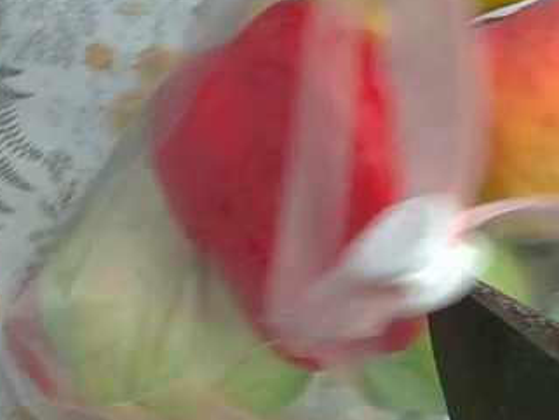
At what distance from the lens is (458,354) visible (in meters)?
0.135

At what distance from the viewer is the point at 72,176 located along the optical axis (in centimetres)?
44.4

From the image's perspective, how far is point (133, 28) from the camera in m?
0.497

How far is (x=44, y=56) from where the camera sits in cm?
47.5

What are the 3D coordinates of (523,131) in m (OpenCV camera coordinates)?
(0.067, -0.022, 0.213)

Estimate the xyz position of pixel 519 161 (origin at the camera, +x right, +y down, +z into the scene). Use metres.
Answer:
(0.066, -0.014, 0.215)

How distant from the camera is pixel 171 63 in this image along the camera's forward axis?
491mm

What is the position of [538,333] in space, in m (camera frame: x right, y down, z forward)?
(0.036, 0.017, 0.110)

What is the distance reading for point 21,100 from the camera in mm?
458

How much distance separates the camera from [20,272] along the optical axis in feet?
1.354

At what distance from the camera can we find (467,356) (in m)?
0.131

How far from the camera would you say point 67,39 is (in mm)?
483
